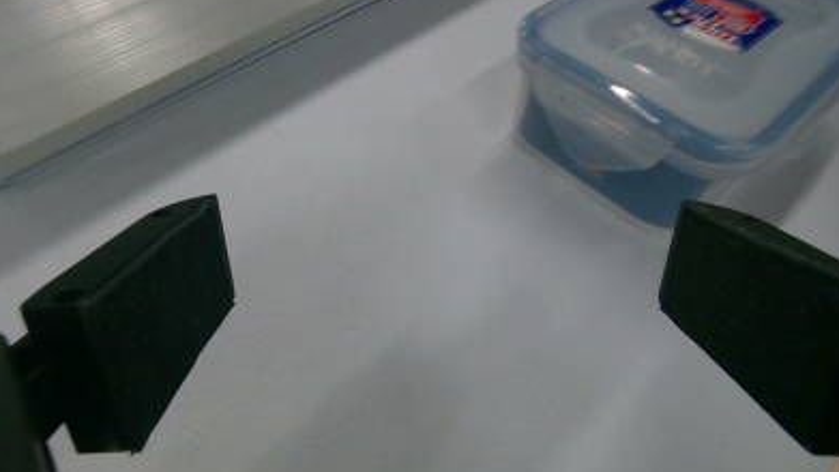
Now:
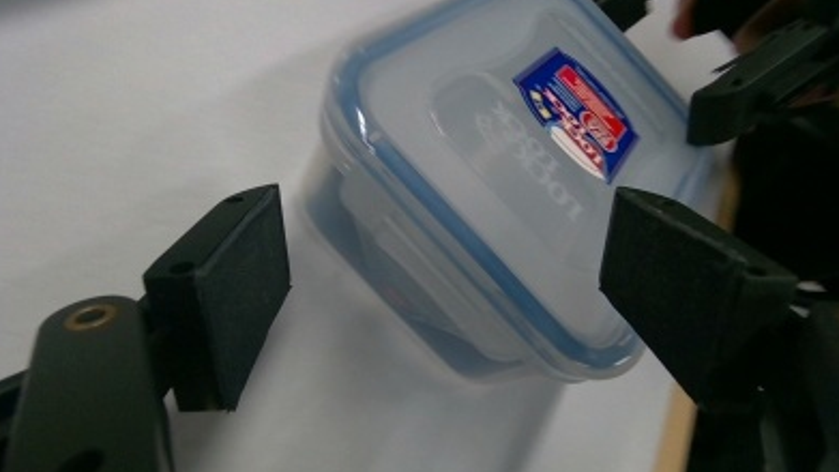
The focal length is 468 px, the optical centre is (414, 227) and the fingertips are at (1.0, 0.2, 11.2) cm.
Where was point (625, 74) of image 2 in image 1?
out of view
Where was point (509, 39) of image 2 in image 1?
out of view
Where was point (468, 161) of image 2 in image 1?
[613, 52]
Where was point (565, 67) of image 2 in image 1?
out of view
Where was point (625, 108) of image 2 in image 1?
[768, 6]
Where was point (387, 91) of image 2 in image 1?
[554, 29]
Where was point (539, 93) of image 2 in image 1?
[673, 10]
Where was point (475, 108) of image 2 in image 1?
[616, 27]
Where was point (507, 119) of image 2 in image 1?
[643, 28]
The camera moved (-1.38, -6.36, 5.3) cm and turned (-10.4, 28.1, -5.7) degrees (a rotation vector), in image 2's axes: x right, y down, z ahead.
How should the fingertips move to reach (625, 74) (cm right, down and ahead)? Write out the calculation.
Same point in image 1: out of view, so can't triangulate
Estimated depth ≈ 14.5 cm
Right of the camera = (x − centre x) × depth / focal length = (625 − 414) × 14.5 / 468 = 6.5 cm
Down from the camera = (y − centre y) × depth / focal length = (74 − 227) × 14.5 / 468 = -4.7 cm
From the fingertips = (right, down, depth) − fingertips = (6.5, -4.7, 14.5) − (1.0, 0.2, 11.2) = (5.5, -4.9, 3.3) cm
Would the fingertips close on that exact spot? no
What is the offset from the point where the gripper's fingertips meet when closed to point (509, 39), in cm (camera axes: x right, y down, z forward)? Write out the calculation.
Same point in image 1: out of view, so can't triangulate
Estimated depth ≈ 11.5 cm
Right of the camera = (x − centre x) × depth / focal length = (509 − 414) × 11.5 / 468 = 2.3 cm
Down from the camera = (y − centre y) × depth / focal length = (39 − 227) × 11.5 / 468 = -4.6 cm
From the fingertips = (right, down, depth) − fingertips = (2.3, -4.6, 11.5) − (1.0, 0.2, 11.2) = (1.3, -4.8, 0.3) cm
Would the fingertips close on that exact spot? no
